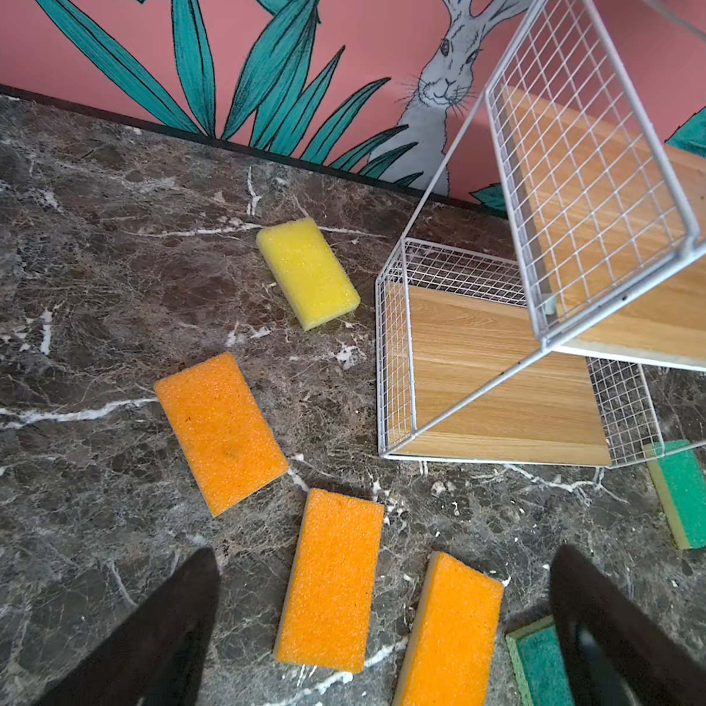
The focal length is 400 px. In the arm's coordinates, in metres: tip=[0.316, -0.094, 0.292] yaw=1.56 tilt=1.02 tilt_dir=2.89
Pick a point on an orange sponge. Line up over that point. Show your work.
Orange sponge: pixel (230, 447)
Spot straight below the gripper: (260, 574)
Error right in the image ≈ -0.040 m
Error up in the image ≈ 0.088 m
Image right, in the arm's axes = (cos(yaw), sin(yaw)) = (cos(1.56), sin(1.56)) = (0.011, 1.000)
Image up, in the arm's axes = (-sin(yaw), cos(yaw)) = (-1.000, 0.011)
Move = error right × image right + error up × image up = -0.040 × (0.011, 1.000) + 0.088 × (-1.000, 0.011) = (-0.088, -0.039) m
New position = tip + move = (0.316, -0.094) + (-0.088, -0.039) = (0.228, -0.133) m
Distance to move = √((-0.088)² + (-0.039)²) = 0.096 m
Lined up before the move (within 0.02 m)? 0.096 ≥ 0.02, so no
